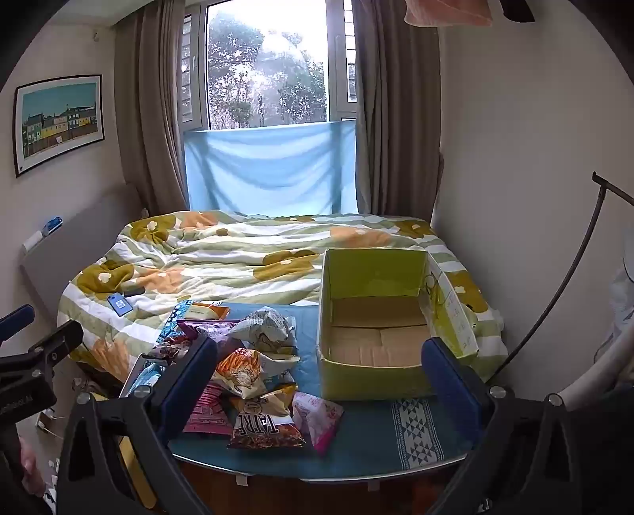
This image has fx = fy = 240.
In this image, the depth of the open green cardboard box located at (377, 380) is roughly 303 mm.
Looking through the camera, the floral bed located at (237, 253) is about 1068 mm away.
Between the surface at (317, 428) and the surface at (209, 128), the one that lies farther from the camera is the surface at (209, 128).
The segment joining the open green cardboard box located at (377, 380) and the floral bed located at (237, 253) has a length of 913 mm.
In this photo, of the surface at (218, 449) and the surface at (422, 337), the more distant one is the surface at (422, 337).
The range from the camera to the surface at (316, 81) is 1258 mm.
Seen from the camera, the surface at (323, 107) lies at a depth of 1343 mm.
